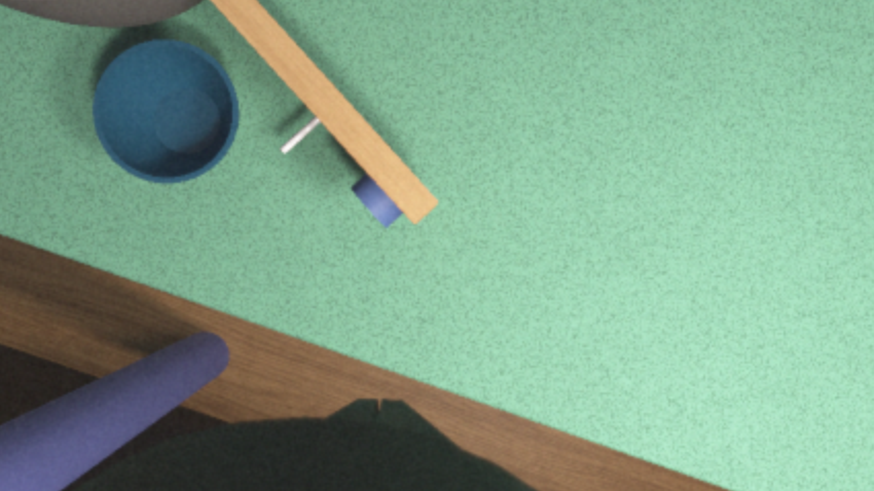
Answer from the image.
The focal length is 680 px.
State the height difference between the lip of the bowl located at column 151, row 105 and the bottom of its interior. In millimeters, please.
41mm
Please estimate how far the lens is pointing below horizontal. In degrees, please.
88 deg
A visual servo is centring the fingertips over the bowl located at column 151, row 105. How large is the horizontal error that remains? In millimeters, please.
205mm
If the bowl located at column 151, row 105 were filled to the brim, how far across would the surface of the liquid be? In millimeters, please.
91mm
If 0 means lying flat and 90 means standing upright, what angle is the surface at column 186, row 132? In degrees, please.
0 deg
